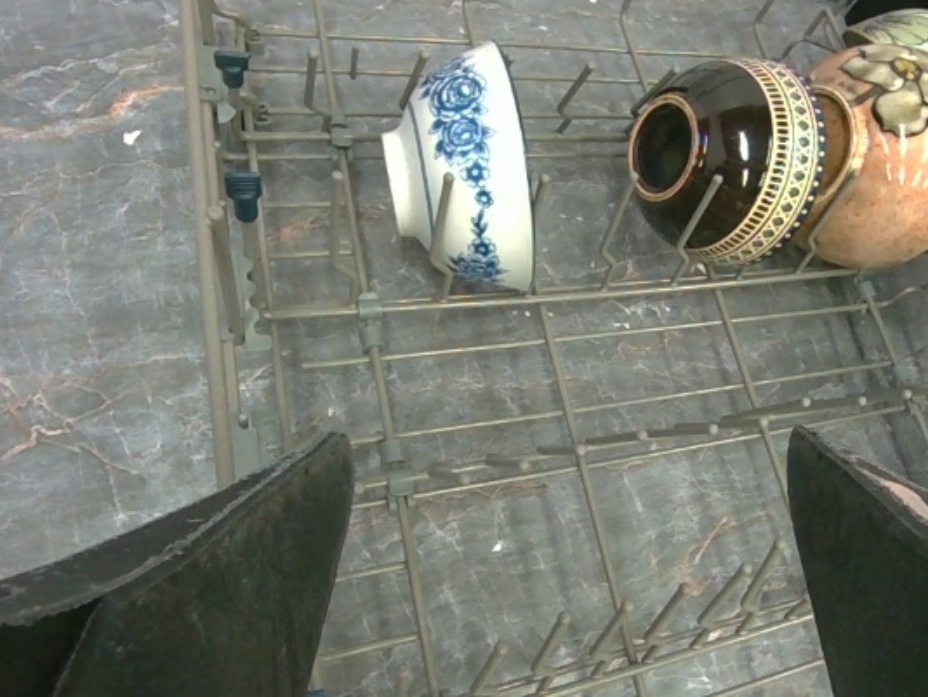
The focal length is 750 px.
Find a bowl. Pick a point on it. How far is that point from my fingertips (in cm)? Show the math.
Where the fingertips would meet: pixel (566, 449), depth ~ 14.9 cm
Bowl: pixel (459, 134), depth ~ 31.3 cm
Ahead = object depth - fingertip depth = 31.3 - 14.9 = 16.4 cm
Right of the fingertips ~ -4.7 cm
Down from the fingertips ~ -11.1 cm
Straight-line distance = sqrt(ahead**2 + right**2 + down**2) = sqrt(16.4**2 + (-4.7)**2 + (-11.1)**2) = 20.4 cm
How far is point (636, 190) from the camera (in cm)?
39.6
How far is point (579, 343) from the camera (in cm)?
43.4
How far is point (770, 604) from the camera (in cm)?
41.0
